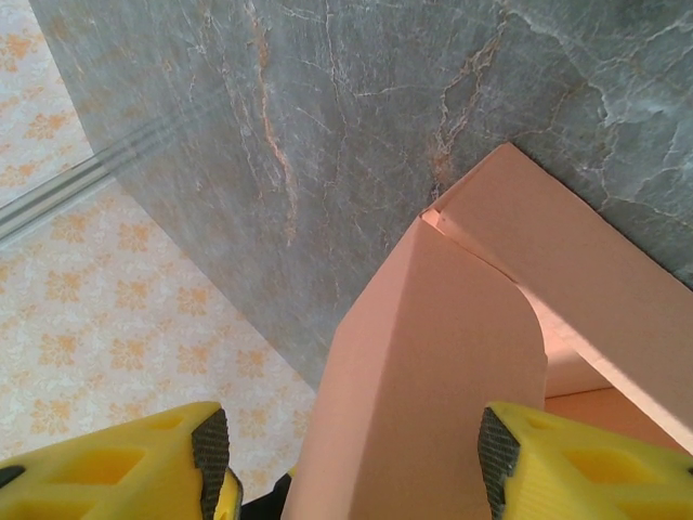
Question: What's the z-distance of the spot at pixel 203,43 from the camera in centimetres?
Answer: 22.0cm.

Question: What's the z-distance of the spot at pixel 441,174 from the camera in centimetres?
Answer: 16.5cm.

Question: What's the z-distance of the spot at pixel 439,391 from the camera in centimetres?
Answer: 10.1cm.

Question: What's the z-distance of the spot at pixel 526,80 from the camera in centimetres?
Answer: 11.8cm.

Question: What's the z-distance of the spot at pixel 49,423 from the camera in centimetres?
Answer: 58.9cm.

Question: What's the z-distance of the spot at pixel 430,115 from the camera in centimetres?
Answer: 15.0cm.

